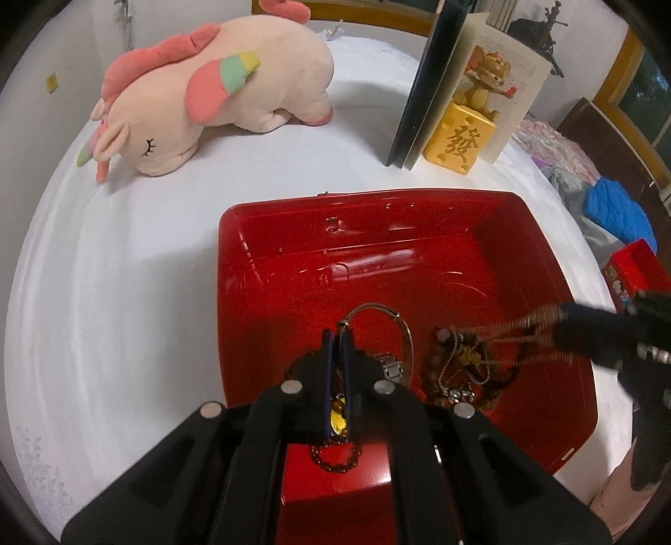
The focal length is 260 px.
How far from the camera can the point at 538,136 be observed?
4.074 ft

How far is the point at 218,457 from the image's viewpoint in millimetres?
53

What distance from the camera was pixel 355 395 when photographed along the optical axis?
3.05 inches

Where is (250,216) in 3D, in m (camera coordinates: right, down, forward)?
(-0.053, -0.037, 0.152)

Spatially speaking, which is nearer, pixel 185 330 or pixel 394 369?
pixel 394 369

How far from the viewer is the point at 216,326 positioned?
176 millimetres

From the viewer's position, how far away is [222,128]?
282mm

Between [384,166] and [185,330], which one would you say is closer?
[185,330]

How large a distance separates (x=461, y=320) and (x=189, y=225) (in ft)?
0.853

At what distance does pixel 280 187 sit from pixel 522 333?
0.276 metres

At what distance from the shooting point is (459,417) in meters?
0.063

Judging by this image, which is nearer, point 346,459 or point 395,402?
point 395,402

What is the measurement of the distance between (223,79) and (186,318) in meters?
0.209

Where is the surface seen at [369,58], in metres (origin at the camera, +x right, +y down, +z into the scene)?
(0.088, -0.583, 0.503)

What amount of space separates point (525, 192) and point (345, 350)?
15.54 inches

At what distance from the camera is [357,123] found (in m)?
0.315

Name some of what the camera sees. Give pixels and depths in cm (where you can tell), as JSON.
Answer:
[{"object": "red box", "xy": [545, 268], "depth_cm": 16.9}, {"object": "thin bangle", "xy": [404, 325]}]

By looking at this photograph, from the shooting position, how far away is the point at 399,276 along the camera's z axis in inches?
8.36
